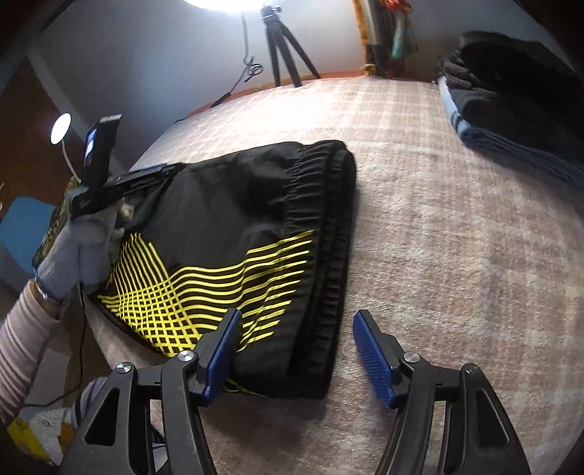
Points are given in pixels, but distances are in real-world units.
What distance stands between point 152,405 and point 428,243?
239mm

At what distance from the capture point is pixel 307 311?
0.111 metres

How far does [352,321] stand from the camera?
0.393 ft

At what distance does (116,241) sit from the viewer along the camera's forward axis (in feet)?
0.724

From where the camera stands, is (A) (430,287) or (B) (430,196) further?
(B) (430,196)

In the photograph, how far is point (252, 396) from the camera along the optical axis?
112 mm

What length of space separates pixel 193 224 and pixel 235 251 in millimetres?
63

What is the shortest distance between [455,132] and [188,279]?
299 mm

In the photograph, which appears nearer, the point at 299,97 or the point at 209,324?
the point at 209,324

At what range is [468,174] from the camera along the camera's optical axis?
5.53 inches

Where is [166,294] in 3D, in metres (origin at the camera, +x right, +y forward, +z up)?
(-0.105, 0.160, -0.034)

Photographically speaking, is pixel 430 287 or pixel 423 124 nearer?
pixel 430 287

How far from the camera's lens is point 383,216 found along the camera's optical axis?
0.148m

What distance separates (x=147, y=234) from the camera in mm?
214

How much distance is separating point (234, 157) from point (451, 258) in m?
0.194

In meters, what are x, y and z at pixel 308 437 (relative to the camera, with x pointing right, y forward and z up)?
(0.008, 0.091, -0.100)

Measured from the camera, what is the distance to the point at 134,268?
195mm
